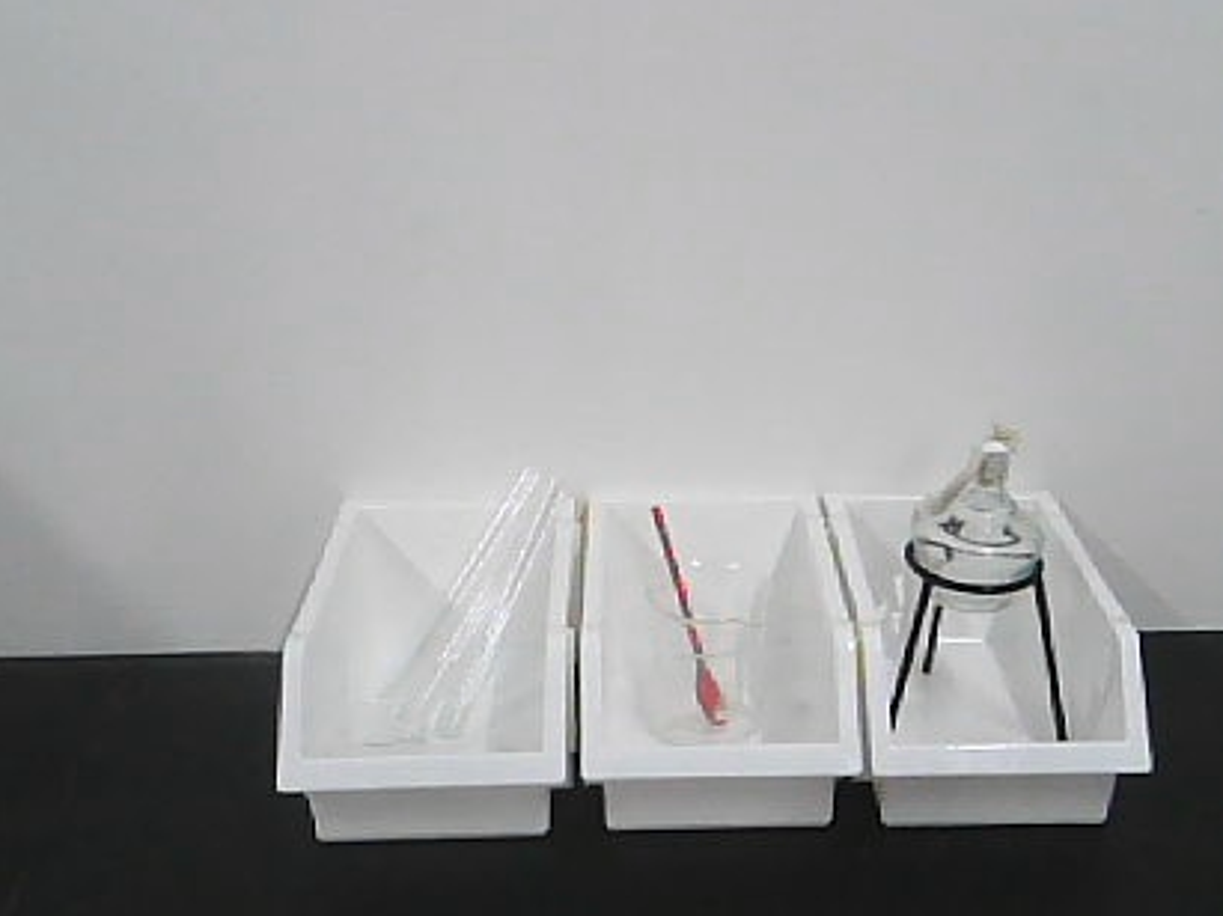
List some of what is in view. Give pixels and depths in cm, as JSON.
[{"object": "clear glass tubes", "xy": [480, 608], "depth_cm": 97.2}]
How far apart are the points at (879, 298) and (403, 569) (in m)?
0.36
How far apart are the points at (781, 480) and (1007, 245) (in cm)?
21.1
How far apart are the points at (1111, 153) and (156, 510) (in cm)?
65.7
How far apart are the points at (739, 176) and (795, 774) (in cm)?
36.4
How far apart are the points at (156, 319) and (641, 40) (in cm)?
35.0
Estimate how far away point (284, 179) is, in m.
0.89
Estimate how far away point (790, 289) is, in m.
0.93
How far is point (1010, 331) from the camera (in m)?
0.94
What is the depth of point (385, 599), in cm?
98.9
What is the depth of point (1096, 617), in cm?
85.5
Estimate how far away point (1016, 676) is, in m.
0.98
